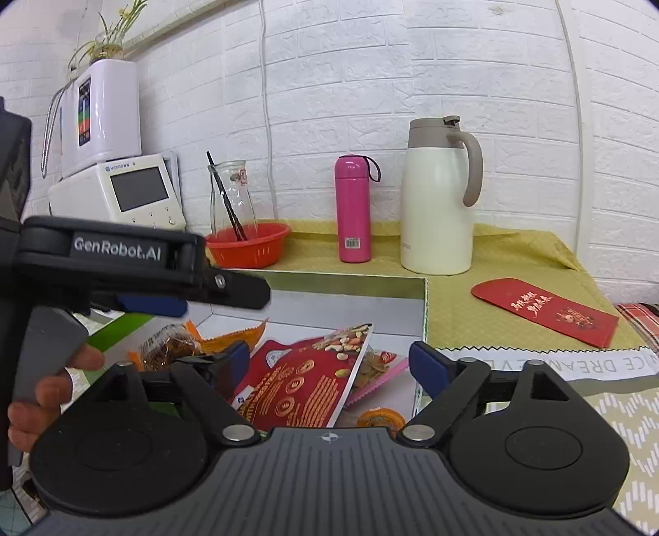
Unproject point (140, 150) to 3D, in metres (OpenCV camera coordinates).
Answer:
(-0.509, -0.315, 0.668)

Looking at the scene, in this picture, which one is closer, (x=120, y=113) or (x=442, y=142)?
(x=442, y=142)

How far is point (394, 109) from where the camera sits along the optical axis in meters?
0.534

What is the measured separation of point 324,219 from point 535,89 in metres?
0.530

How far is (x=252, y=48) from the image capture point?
568 millimetres

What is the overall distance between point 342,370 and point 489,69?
0.593 m

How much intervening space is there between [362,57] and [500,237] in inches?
17.71

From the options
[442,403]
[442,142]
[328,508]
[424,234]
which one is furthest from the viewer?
[424,234]

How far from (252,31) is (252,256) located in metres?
0.540

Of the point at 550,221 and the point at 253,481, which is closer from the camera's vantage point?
the point at 253,481

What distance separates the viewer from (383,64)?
0.507m

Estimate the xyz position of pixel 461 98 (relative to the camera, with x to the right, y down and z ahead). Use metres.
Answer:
(0.250, -0.324, 0.484)

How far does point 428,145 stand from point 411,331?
30.1cm

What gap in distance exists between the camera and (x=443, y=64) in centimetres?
47.0

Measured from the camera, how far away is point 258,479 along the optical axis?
4.1 centimetres

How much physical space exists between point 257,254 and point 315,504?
54.0cm

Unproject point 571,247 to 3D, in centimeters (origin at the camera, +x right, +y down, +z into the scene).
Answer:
(50.1, -4.4, 49.3)

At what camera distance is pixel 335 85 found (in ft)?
1.812

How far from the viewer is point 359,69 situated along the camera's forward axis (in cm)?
52.5

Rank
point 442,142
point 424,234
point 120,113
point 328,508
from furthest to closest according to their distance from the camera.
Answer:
point 120,113 > point 424,234 > point 442,142 > point 328,508

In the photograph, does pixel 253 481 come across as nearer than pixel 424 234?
Yes

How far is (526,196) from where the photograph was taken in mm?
502

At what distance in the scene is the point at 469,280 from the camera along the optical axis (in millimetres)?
458
